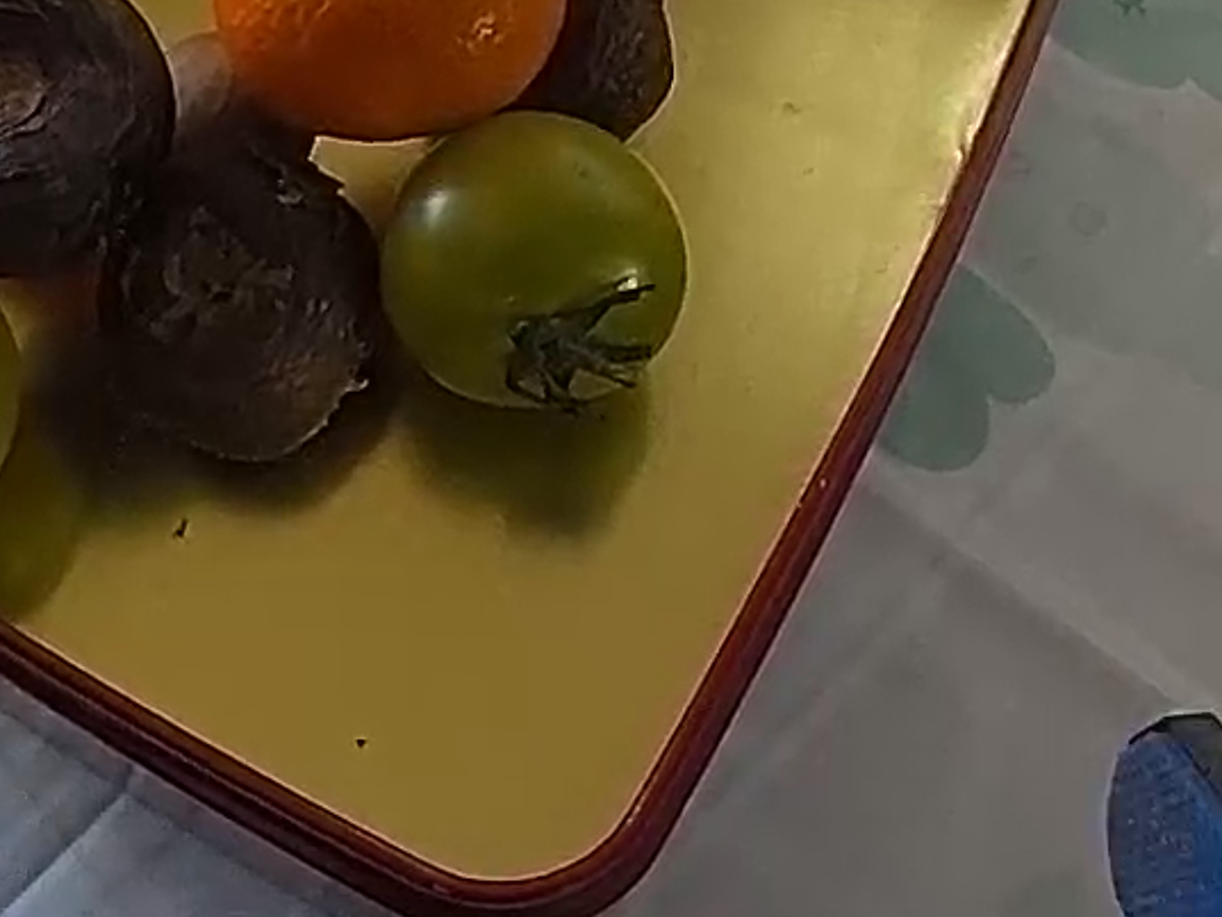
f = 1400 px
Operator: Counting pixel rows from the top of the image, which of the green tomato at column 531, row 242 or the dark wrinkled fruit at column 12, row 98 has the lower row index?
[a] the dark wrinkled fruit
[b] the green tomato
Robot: a
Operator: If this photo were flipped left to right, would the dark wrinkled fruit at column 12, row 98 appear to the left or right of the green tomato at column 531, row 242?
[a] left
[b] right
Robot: b
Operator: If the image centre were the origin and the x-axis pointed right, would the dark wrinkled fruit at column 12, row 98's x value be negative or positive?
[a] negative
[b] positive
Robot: a
